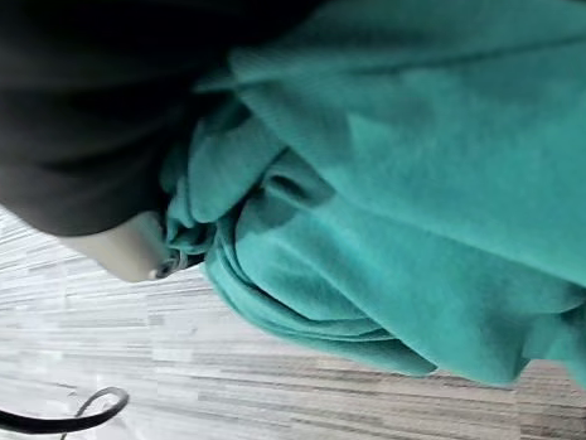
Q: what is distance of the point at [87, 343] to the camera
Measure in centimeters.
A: 124.6 cm
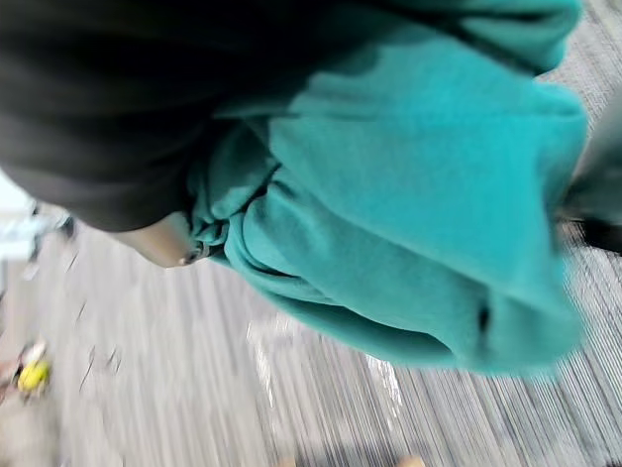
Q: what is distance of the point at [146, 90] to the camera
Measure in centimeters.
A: 7.2 cm
